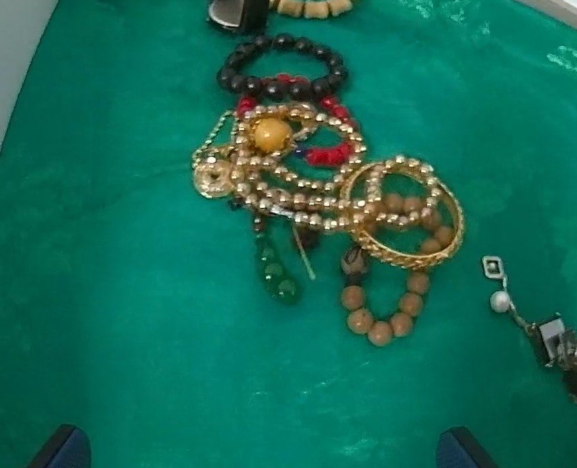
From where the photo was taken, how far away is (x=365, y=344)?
0.628 ft

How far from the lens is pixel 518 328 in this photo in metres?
0.21

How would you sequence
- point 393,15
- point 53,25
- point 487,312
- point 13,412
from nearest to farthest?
point 13,412, point 487,312, point 53,25, point 393,15

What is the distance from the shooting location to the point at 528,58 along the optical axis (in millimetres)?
301

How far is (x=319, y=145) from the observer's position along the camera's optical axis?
0.23m

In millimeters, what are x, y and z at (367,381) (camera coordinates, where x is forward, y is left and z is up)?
(185, -38, -69)

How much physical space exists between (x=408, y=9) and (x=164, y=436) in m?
0.34

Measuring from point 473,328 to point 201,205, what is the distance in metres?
0.16

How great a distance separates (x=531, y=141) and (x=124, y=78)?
27.9 cm

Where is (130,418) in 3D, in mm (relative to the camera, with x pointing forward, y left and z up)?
(164, 71, -81)

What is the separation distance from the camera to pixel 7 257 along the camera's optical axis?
183 mm

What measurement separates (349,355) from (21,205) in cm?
19.1

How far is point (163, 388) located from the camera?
0.562 feet

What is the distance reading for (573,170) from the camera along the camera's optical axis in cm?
26.3

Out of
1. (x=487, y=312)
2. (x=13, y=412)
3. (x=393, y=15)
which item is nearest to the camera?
(x=13, y=412)

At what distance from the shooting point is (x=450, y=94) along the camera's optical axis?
264 mm

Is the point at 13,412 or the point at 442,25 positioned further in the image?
the point at 442,25

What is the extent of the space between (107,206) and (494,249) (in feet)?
0.71

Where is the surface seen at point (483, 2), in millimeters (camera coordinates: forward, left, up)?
(289, -167, 208)

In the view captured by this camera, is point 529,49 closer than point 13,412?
No

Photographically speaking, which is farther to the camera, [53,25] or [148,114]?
[53,25]

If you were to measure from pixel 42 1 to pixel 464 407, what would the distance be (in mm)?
382

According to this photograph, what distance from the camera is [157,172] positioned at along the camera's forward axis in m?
0.21
